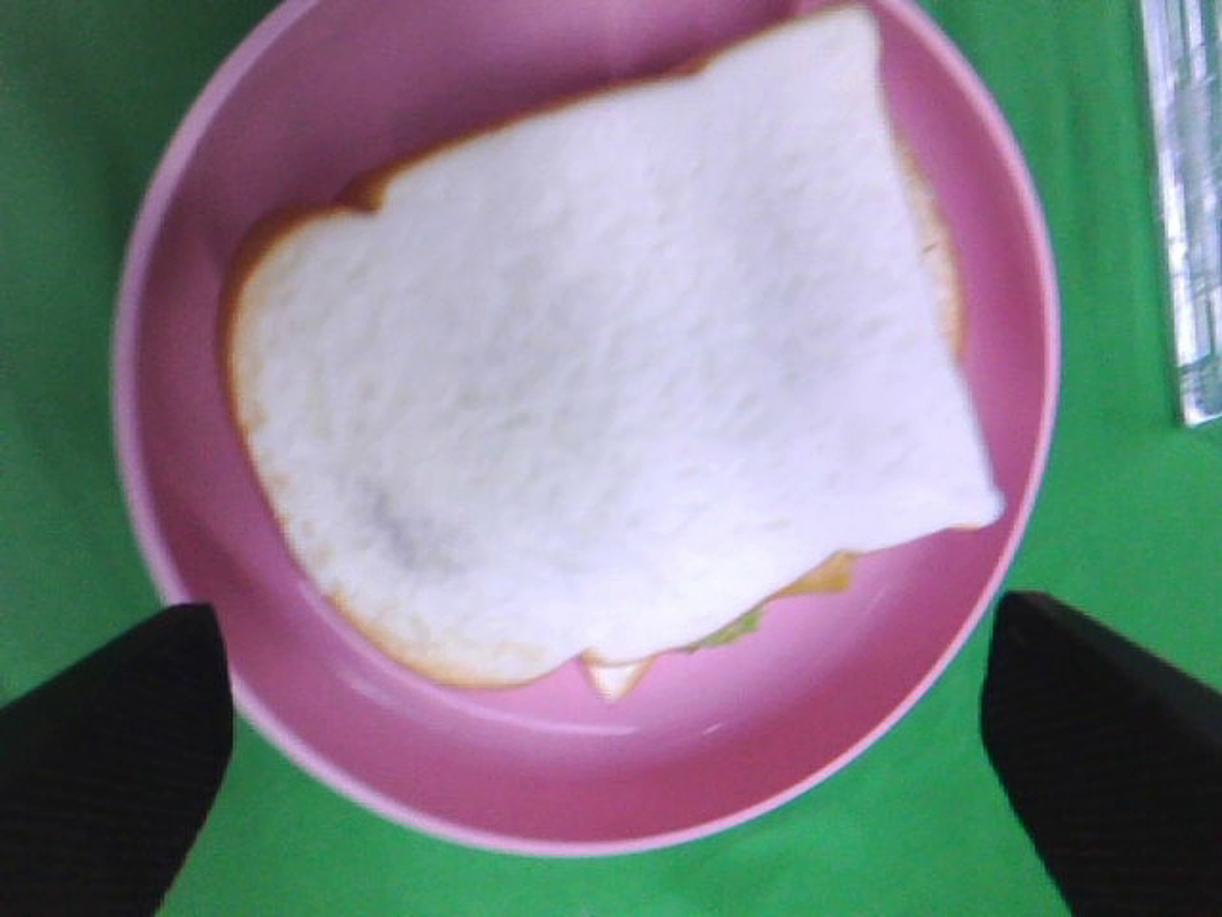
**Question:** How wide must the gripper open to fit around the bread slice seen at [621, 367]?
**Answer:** Around 15.3 centimetres.

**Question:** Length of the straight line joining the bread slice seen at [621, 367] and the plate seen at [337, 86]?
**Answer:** Around 7.7 centimetres.

